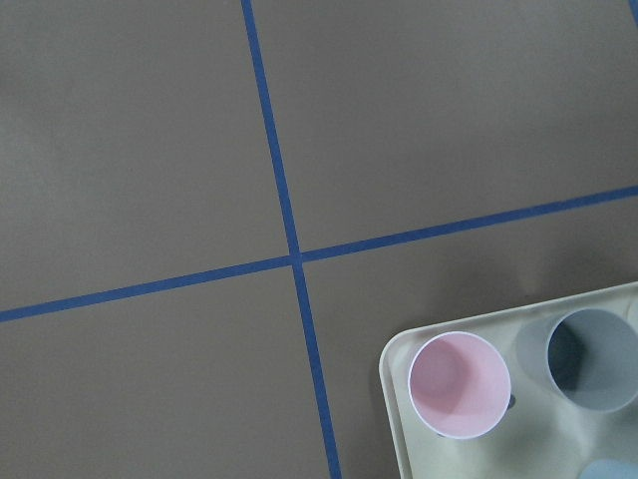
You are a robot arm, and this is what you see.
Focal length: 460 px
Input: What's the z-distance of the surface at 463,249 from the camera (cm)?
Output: 44.5
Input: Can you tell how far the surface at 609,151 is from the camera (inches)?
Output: 18.1
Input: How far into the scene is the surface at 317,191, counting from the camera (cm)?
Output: 45.6
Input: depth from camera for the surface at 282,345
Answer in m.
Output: 0.432
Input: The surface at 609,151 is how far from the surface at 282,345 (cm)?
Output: 37.4
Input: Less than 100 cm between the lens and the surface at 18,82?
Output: Yes.
